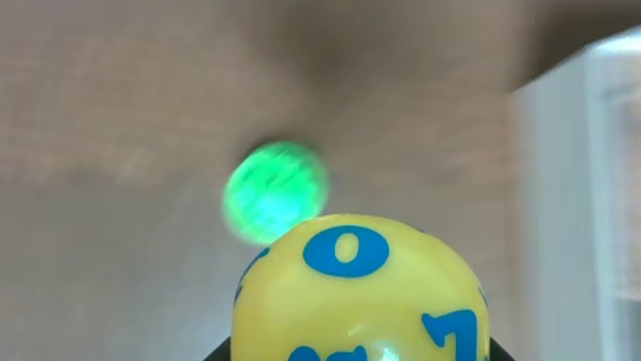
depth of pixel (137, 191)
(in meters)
Approximately 0.306 m
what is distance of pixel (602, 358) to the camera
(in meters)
Approximately 0.207 m
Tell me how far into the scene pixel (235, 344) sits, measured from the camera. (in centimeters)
Approximately 8.0 cm
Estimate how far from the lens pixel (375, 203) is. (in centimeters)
Approximately 30.9 cm
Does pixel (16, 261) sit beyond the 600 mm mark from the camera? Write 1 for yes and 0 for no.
0
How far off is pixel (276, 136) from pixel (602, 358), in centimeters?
Approximately 22.0 cm
